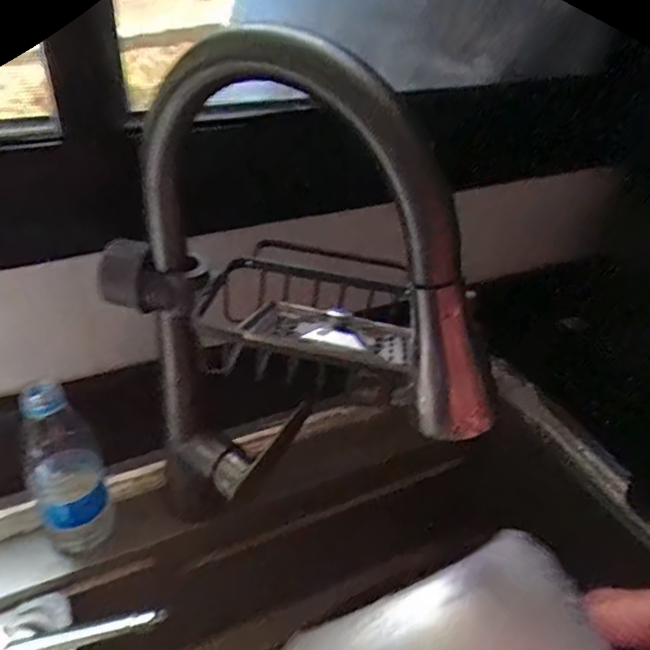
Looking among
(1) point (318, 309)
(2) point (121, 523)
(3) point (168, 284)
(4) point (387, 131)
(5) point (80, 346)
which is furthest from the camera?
(5) point (80, 346)

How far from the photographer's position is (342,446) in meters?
0.67

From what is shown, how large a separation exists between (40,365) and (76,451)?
0.22 metres

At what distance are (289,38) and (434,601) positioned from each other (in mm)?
319

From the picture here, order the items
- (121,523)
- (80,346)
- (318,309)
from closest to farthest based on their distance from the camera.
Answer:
(318,309), (121,523), (80,346)

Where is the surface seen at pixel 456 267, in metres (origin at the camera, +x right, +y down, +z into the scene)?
(0.066, -0.029, 0.297)

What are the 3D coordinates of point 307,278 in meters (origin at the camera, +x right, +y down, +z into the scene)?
(-0.014, -0.038, 0.487)

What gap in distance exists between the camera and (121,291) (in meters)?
0.43

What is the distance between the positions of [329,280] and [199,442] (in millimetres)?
189

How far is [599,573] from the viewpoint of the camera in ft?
2.04

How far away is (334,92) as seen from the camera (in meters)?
0.28

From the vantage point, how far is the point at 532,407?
0.72 m

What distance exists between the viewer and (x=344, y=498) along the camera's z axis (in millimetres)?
694

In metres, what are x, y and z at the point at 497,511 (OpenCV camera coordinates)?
(0.192, 0.208, 0.661)

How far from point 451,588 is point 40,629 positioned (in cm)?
36.0

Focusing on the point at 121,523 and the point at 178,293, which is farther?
the point at 121,523

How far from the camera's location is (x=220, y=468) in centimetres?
51.7

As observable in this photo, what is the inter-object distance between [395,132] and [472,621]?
0.27 metres

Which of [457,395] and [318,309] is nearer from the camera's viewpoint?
[457,395]

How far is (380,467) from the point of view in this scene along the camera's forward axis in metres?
0.66

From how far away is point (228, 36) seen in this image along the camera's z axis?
312mm

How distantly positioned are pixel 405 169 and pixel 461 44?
0.48 m

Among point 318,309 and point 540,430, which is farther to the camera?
point 540,430
